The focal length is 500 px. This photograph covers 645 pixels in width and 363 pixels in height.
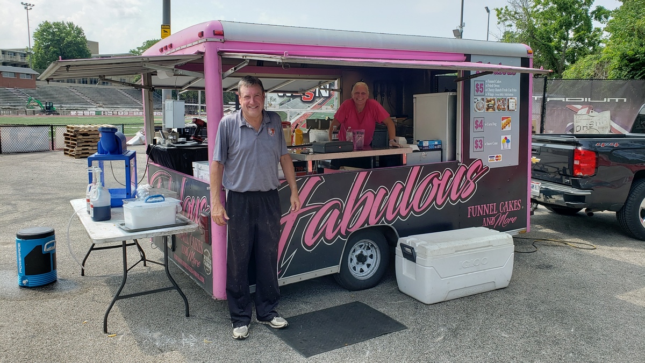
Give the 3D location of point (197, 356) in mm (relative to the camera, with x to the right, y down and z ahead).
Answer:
(-899, 1261, 3602)

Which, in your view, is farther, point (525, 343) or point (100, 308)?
point (100, 308)

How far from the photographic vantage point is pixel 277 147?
13.0 ft

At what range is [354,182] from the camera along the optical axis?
15.4ft

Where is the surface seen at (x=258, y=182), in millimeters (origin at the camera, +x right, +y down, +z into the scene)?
(-485, 8, 3814)

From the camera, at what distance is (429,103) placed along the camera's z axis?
5.65m

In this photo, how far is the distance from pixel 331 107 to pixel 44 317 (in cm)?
699

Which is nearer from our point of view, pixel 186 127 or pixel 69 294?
pixel 69 294

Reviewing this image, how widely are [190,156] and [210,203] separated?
1339 millimetres

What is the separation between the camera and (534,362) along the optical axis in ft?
11.5

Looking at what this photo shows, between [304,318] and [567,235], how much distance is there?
186 inches

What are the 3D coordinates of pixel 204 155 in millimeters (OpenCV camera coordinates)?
(-1244, -278, 5277)

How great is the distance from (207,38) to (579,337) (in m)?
3.73

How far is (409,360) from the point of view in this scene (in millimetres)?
3547

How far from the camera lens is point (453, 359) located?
3559mm

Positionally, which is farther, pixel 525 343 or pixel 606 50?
pixel 606 50

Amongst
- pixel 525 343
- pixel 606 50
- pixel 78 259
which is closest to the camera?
pixel 525 343

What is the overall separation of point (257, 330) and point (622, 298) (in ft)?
11.3

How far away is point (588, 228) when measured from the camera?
25.1 ft

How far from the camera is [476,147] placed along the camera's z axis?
5.51 metres

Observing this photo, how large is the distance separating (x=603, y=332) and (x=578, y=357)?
616 mm

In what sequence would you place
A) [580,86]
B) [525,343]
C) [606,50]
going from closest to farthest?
1. [525,343]
2. [580,86]
3. [606,50]

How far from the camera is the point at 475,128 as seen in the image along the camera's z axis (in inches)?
216
